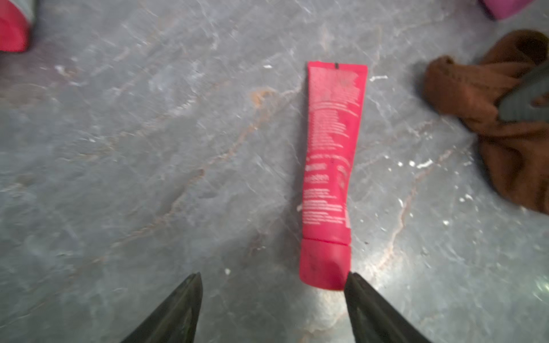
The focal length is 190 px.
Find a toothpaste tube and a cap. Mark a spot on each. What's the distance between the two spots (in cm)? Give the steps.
Toothpaste tube: at (329, 178), depth ≈ 11.6 cm
Cap: at (324, 267), depth ≈ 10.2 cm
Offset across the image ≈ 4.4 cm
Depth offset = 11.6 - 10.2 = 1.4 cm
Straight-line distance = √(offset across the image² + depth offset²) = √(4.4² + 1.4²) = 4.6 cm
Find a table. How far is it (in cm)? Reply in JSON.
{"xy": [133, 133], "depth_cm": 13.7}
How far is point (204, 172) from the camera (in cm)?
13.4
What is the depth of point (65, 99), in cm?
13.8
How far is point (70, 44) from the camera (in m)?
0.15
